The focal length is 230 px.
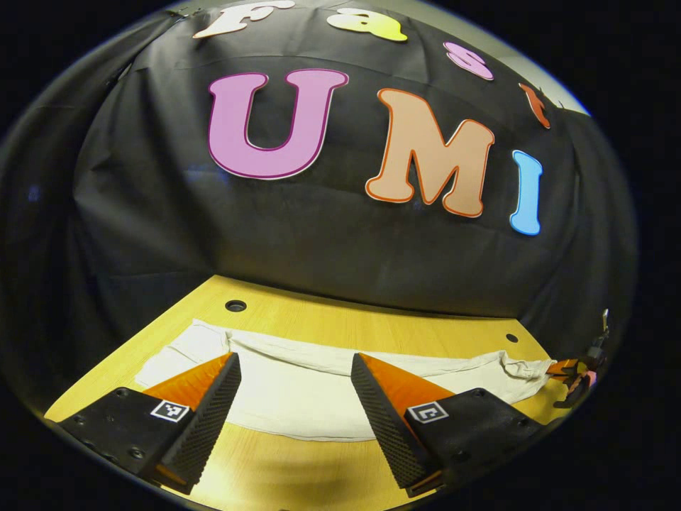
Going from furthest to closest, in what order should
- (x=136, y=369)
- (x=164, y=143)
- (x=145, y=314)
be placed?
(x=145, y=314) > (x=164, y=143) > (x=136, y=369)

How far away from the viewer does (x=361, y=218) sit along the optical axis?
47.5 centimetres

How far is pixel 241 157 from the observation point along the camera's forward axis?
1.340 ft

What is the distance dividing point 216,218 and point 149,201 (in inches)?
8.11

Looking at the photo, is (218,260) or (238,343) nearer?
(238,343)

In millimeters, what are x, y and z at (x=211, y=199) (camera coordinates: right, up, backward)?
(-300, 156, -458)

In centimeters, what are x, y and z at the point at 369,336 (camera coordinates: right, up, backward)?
(7.2, -20.5, -48.4)

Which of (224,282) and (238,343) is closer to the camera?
(238,343)

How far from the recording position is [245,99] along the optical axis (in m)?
0.343

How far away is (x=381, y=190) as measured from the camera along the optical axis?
444 millimetres

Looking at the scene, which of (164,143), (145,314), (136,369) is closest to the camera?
(136,369)

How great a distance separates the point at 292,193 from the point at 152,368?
0.478m

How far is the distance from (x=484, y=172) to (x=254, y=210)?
548 millimetres

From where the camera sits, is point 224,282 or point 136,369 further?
point 224,282

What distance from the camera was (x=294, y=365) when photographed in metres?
0.357

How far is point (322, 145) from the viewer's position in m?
0.399

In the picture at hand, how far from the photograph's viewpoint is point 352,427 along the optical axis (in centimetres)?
25.0

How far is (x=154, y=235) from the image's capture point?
1.490 ft

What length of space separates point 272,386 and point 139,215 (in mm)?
567

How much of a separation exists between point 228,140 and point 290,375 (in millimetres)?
546

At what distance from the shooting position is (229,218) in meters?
0.483

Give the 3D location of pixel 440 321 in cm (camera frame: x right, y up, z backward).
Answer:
(29.1, -20.4, -57.7)

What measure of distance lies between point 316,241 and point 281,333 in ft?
0.793
